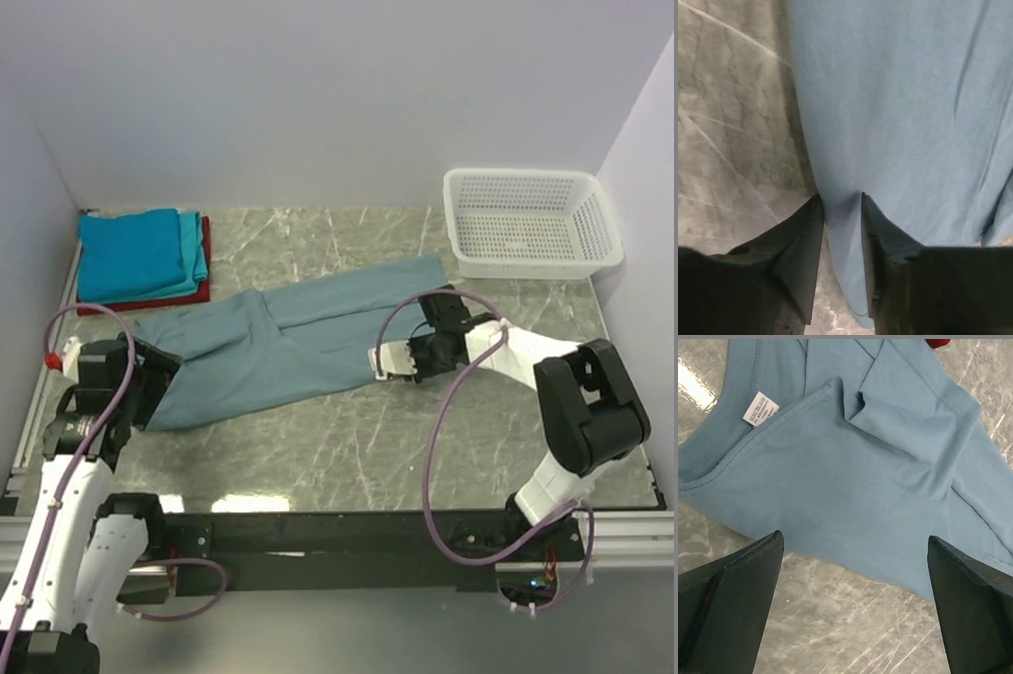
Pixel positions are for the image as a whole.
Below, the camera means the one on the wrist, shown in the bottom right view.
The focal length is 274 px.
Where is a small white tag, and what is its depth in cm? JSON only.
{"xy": [759, 408], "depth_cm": 21.5}
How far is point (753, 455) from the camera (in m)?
0.222
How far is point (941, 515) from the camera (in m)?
0.402
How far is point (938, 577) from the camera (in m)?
0.125
